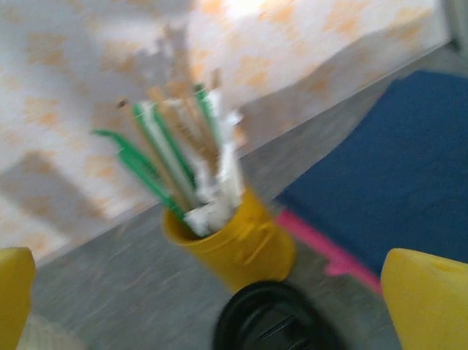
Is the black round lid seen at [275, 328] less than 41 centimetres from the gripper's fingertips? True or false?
true
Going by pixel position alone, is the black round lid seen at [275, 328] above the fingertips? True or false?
false
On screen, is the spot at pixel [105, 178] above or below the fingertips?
above
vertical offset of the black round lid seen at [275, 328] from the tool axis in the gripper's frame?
down 18.3 centimetres
